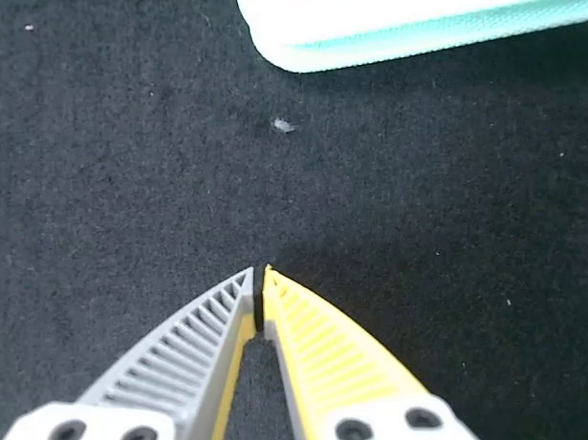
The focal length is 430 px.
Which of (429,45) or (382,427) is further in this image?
(429,45)

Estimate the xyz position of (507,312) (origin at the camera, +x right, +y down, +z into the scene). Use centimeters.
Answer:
(6.4, 2.8, 13.4)

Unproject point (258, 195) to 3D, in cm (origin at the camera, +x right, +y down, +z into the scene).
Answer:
(-1.2, -0.8, 14.1)

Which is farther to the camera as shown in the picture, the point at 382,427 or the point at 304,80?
the point at 304,80

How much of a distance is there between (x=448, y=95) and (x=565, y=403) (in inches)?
3.88

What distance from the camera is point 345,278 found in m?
0.14

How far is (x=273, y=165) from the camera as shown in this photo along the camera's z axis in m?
0.14

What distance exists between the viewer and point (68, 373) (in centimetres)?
14.2

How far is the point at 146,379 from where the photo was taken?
8.7 centimetres

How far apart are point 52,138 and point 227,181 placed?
0.06 m

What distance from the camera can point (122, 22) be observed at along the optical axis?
0.15 m

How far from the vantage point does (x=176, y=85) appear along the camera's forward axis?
0.478 feet

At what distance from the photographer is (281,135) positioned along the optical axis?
142 mm

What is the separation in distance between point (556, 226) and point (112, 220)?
0.14 m

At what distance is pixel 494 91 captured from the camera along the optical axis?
13.9cm

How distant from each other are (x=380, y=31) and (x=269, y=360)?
106 mm

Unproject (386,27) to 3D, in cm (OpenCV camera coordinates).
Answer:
(2.7, -5.7, 12.8)

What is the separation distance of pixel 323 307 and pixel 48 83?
4.85 inches

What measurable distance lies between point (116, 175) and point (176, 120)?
0.03 meters

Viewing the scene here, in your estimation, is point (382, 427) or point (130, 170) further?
point (130, 170)

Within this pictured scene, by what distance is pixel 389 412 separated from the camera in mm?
76
